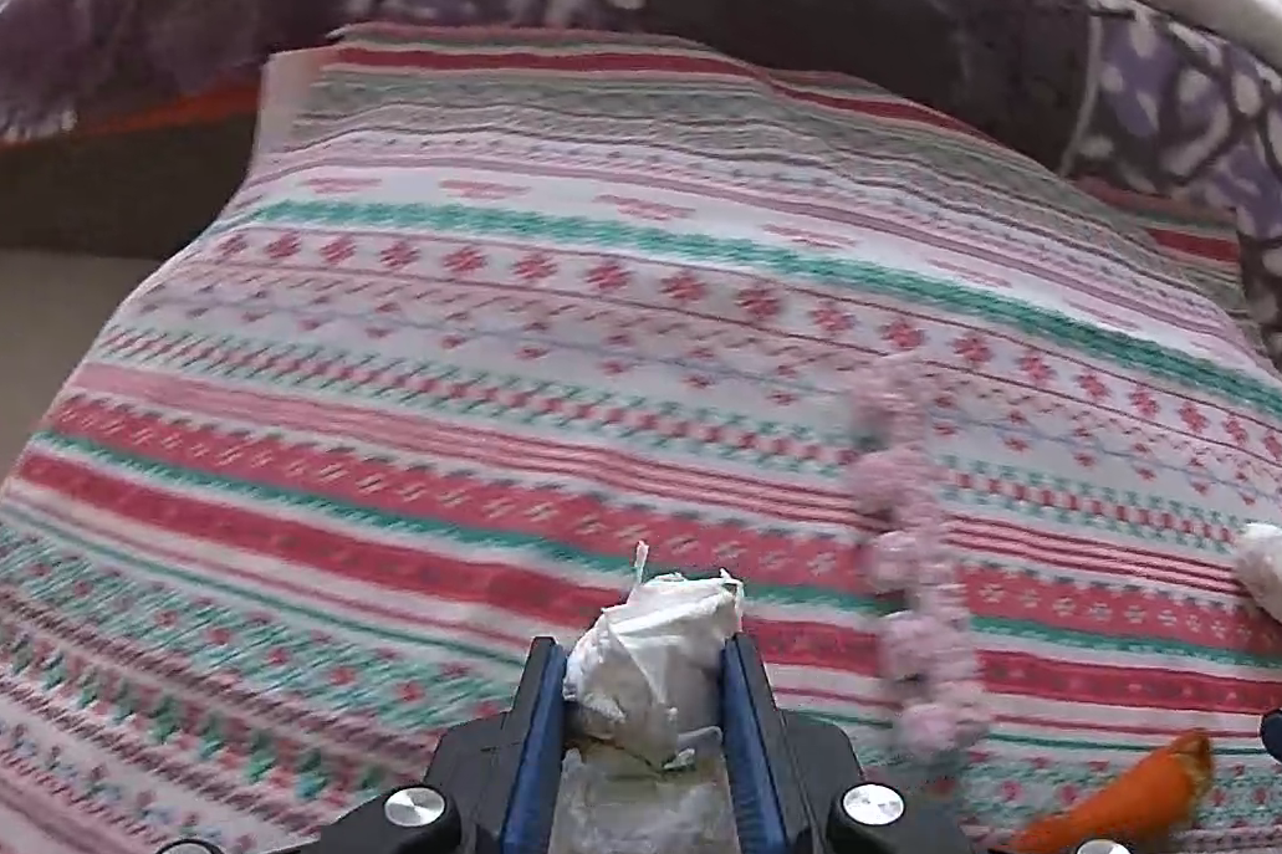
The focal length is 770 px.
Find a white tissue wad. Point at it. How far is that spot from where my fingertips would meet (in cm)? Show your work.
Where the fingertips would meet: at (643, 675), depth ≈ 13.1 cm
White tissue wad: at (642, 675), depth ≈ 10.8 cm
Forward = object depth − fingertip depth = 10.8 − 13.1 = -2.3 cm
Right of the fingertips ≈ 0.0 cm
Down from the fingertips ≈ -0.6 cm
Distance = √(forward² + right² + down²) = √((-2.3)² + 0.0² + (-0.6)²) = 2.4 cm
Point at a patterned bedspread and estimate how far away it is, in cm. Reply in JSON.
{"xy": [524, 305], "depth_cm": 27.7}
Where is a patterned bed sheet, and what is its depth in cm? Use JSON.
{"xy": [172, 8], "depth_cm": 41.5}
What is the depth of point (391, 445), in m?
0.247
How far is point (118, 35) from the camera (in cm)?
43.1
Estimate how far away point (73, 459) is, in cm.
23.7
